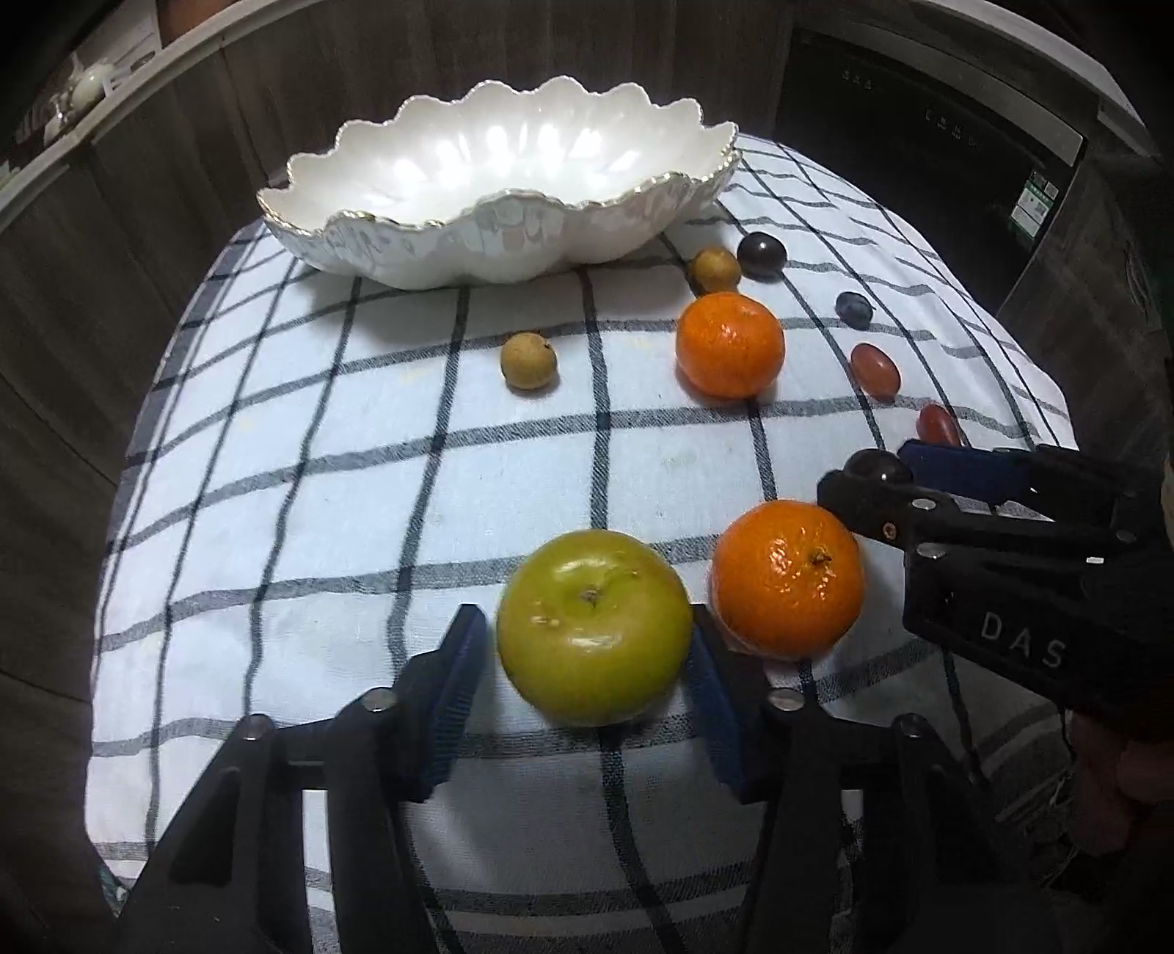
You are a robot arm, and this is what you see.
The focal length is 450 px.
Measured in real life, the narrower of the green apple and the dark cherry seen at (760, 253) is the dark cherry.
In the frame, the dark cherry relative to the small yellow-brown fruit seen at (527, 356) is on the right.
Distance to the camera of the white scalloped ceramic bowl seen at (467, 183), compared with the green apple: farther.
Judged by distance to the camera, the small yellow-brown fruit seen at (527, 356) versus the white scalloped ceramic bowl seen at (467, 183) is closer.
